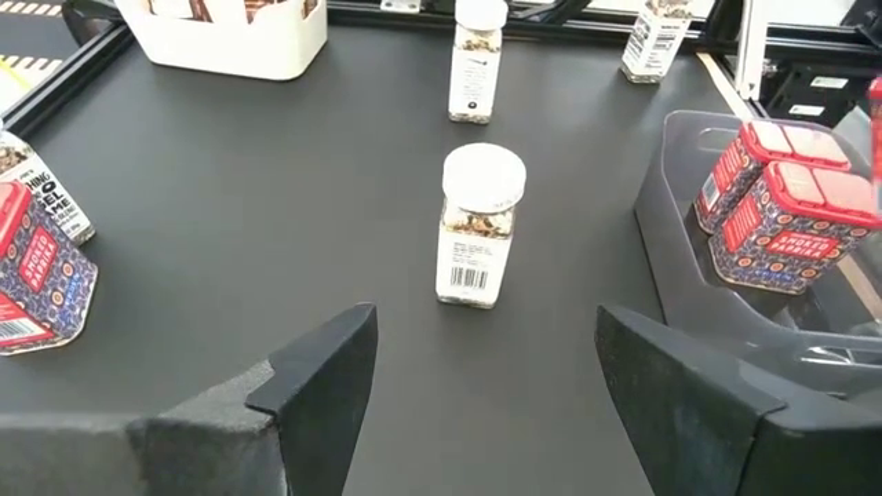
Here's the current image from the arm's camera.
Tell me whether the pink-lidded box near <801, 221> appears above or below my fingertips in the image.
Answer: above
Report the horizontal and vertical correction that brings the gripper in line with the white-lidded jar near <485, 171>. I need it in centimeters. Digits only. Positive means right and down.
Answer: [1.2, -1.4]
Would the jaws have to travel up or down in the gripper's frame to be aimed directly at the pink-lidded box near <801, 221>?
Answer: down
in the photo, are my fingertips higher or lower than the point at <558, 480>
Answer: higher
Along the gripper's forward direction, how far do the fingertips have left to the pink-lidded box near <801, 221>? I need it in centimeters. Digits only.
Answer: 17.5
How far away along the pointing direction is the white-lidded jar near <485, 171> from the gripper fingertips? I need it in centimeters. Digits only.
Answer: 14.9
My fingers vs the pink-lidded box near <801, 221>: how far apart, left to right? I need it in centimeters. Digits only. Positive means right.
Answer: 21.6
